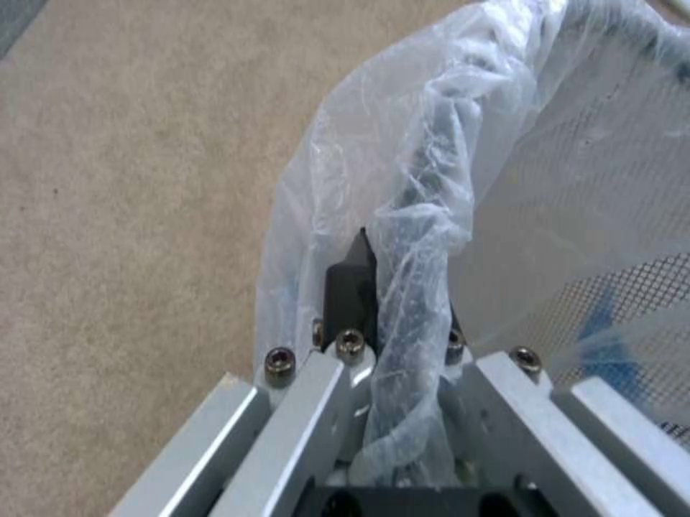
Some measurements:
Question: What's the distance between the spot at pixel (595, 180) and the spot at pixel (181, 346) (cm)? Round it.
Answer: 39 centimetres

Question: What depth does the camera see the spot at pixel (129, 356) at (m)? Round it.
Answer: 0.38 metres

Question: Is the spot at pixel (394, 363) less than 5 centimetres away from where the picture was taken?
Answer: nope

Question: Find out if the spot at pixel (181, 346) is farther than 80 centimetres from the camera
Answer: nope

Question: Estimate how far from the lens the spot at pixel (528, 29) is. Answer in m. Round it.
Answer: 0.12 metres

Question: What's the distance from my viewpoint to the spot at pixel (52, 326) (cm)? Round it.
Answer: 39 centimetres

